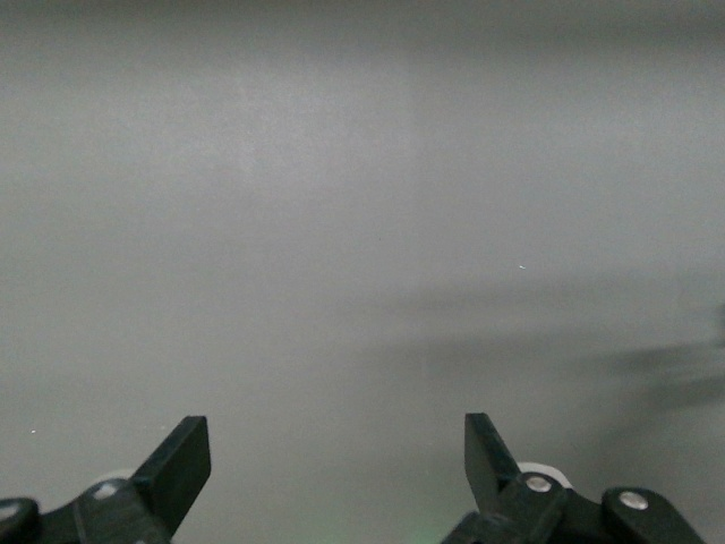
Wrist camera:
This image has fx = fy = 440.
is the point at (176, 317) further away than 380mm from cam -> yes
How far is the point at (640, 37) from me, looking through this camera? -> 536mm
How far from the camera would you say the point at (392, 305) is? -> 596mm
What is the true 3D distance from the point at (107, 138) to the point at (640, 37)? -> 679mm
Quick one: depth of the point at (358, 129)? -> 554mm
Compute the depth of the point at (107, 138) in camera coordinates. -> 554mm
